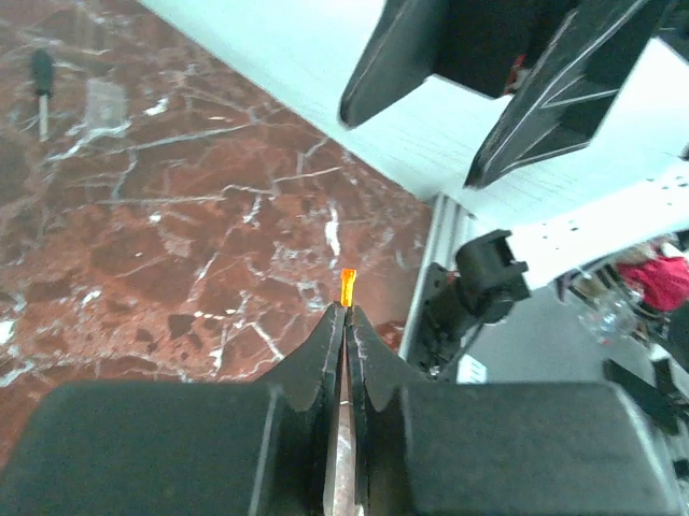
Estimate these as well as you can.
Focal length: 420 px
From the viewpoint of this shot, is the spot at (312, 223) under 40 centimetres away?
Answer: nope
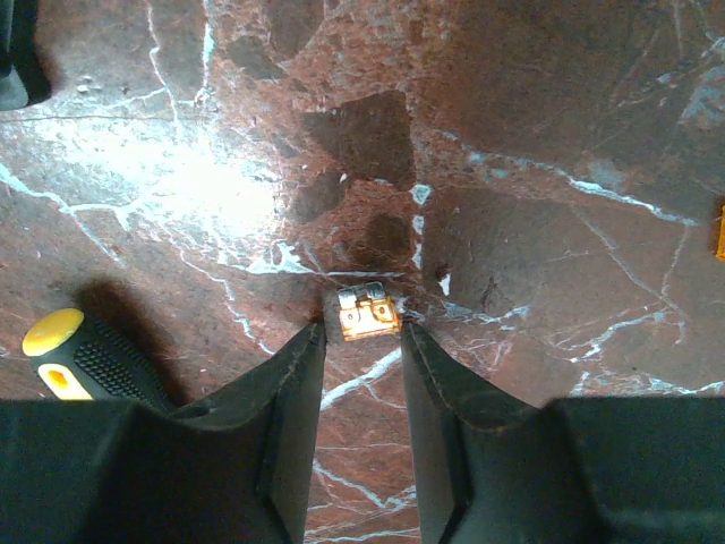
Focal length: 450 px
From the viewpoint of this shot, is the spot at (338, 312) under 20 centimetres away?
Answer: yep
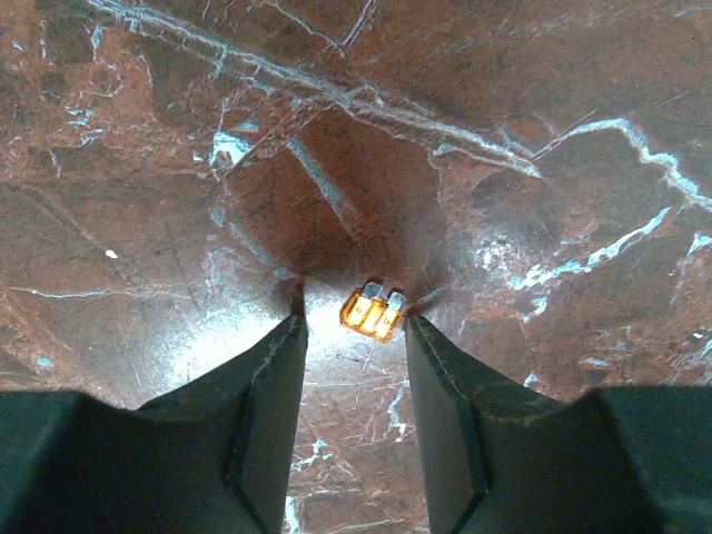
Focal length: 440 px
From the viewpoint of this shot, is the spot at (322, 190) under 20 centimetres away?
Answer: yep
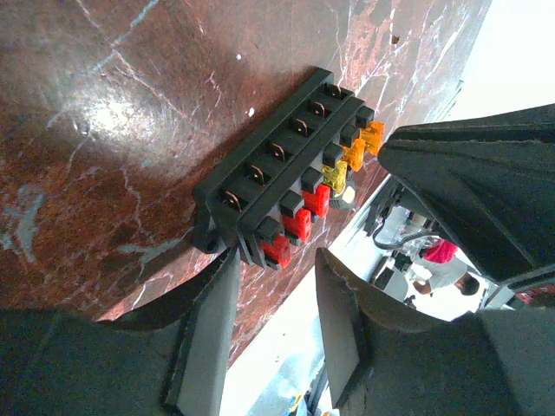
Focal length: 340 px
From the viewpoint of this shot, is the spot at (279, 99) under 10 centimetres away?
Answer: nope
